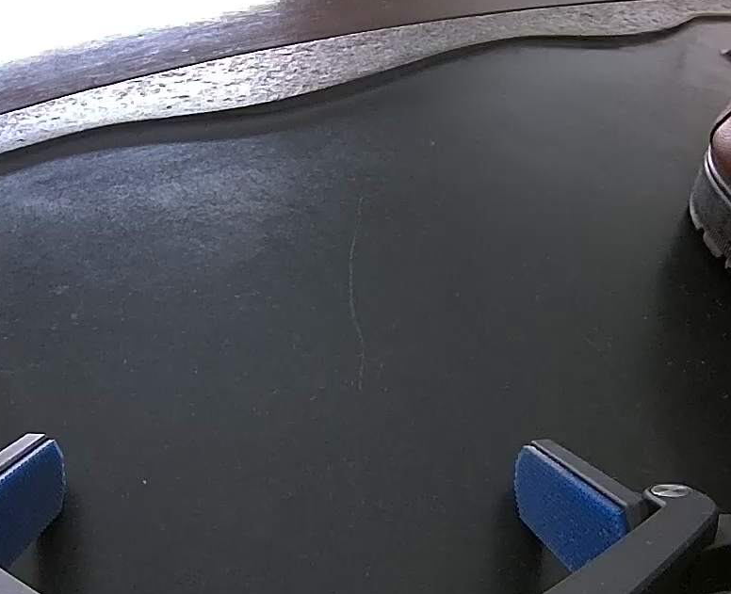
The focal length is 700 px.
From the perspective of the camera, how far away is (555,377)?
195 millimetres

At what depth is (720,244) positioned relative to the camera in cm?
23.2

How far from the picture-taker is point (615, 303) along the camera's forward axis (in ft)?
0.718

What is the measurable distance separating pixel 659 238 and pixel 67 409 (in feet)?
0.674

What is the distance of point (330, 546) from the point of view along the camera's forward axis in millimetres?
155

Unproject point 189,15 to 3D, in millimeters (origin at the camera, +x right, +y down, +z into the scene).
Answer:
(-100, -165, 384)

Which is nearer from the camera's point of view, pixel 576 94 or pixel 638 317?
pixel 638 317

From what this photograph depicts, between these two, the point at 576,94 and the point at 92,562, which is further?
the point at 576,94

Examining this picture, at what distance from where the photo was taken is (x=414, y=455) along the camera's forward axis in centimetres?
17.5

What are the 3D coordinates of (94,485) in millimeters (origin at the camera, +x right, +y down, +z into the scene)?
(-66, 47, 162)

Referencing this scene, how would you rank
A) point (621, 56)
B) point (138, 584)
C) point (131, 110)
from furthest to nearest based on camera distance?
point (621, 56) → point (131, 110) → point (138, 584)

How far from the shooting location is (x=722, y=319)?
0.707 ft

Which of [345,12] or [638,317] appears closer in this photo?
[638,317]

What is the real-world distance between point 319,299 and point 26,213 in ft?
0.388

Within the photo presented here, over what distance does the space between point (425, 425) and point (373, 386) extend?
18mm

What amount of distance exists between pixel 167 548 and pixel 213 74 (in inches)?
9.42

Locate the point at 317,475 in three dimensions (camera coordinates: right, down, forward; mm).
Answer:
(-11, 43, 169)

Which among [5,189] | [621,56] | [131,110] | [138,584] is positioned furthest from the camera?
[621,56]

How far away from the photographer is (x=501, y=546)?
0.514 feet

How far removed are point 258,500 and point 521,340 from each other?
0.295 ft

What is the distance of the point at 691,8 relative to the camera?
449mm

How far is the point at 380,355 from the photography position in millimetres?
199

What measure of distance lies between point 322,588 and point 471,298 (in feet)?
0.339
